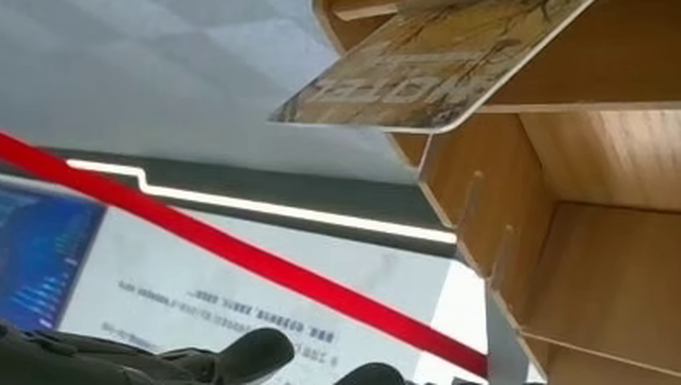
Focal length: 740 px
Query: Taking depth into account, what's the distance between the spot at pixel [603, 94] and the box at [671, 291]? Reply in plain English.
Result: Around 101 mm.
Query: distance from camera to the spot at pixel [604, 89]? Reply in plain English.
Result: 160 mm, roughly.
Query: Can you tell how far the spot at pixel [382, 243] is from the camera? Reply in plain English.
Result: Depth: 3533 mm.
